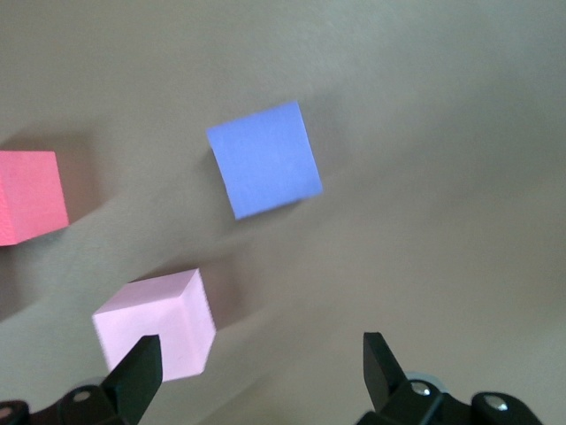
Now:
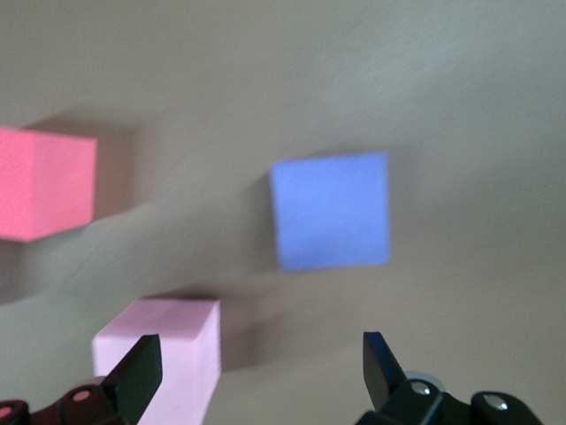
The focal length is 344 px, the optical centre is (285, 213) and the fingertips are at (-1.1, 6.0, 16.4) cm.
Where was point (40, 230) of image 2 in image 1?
[22, 236]
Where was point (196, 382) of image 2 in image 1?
[193, 336]
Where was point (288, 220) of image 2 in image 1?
[232, 175]
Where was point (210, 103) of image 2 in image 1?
[148, 94]
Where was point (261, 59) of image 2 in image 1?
[184, 46]
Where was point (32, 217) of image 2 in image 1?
[12, 225]
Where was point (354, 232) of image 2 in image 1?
[289, 171]
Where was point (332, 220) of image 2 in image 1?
[268, 165]
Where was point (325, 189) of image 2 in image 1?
[256, 141]
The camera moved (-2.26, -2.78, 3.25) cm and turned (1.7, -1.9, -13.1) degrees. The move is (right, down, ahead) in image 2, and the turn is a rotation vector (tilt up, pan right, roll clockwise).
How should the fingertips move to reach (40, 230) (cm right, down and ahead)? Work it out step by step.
Match in image 1: (22, 236)
Lens distortion: small
Corrected for the turn = (22, 236) rotated by (-1.7, 1.9, 13.1) degrees = (40, 188)
Disparity in y = 188 - 230 = -42 px
Pixels from centre = 188 - 213 = -25 px
Depth = (focal length * move down - pixels from centre * move ahead) / disparity = (344 * (-2.78) - (-25) * 3.25) / (-42) = (-956.32 - (-81.25)) / (-42) = -875.07 / (-42) = 20.8 cm
Right of the camera ~ -15.0 cm
Down from the camera ~ 1.0 cm
From the fingertips = (right, down, depth) - fingertips = (-15.0, 1.0, 20.8) - (-1.1, 6.0, 16.4) = (-13.9, -5.0, 4.4) cm
Between the fingers? no
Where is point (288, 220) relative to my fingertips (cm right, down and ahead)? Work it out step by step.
Match in image 1: (232, 175)
Lens distortion: small
Corrected for the turn = (232, 175) rotated by (-1.7, 1.9, 13.1) degrees = (252, 176)
Disparity in y = 176 - 220 = -44 px
Pixels from centre = 176 - 213 = -37 px
Depth = (focal length * move down - pixels from centre * move ahead) / disparity = (344 * (-2.78) - (-37) * 3.25) / (-44) = (-956.32 - (-120.25)) / (-44) = -836.07 / (-44) = 19.0 cm
Right of the camera = (x - centre x) * depth / focal length = (288 - 285) * 19.0 / 344 = 0.2 cm
Down from the camera = (y - centre y) * depth / focal length = (220 - 213) * 19.0 / 344 = 0.4 cm
From the fingertips = (right, down, depth) - fingertips = (0.2, 0.4, 19.0) - (-1.1, 6.0, 16.4) = (1.3, -5.6, 2.6) cm
Between the fingers? no
